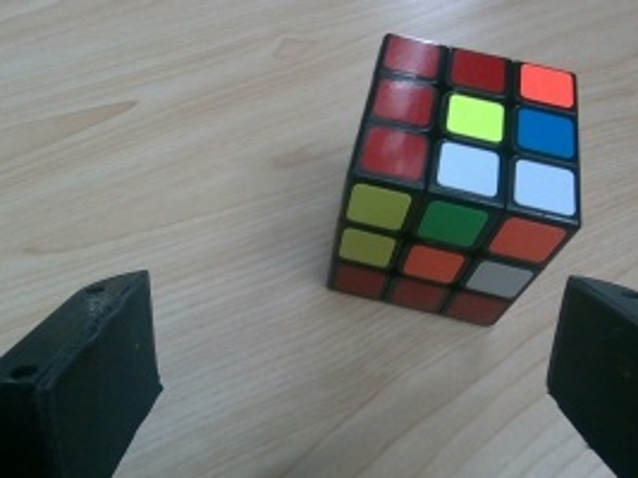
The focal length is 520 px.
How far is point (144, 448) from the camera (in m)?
0.14
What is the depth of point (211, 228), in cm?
18.0
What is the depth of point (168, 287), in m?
0.17
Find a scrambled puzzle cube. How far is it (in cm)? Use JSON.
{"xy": [459, 221], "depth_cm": 12.7}
